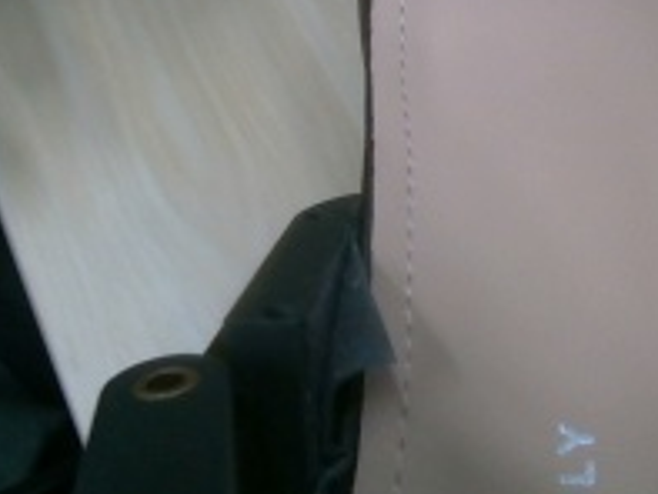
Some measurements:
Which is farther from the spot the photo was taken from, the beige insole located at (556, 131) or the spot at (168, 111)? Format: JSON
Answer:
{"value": "spot at (168, 111)"}
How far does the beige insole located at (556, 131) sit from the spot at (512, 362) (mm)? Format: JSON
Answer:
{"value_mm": 28}
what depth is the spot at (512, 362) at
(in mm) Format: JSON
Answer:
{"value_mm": 78}
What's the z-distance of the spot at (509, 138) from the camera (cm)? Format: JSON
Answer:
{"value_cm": 8.5}
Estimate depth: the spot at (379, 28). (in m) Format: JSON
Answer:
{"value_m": 0.092}
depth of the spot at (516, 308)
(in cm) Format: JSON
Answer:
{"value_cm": 8.0}
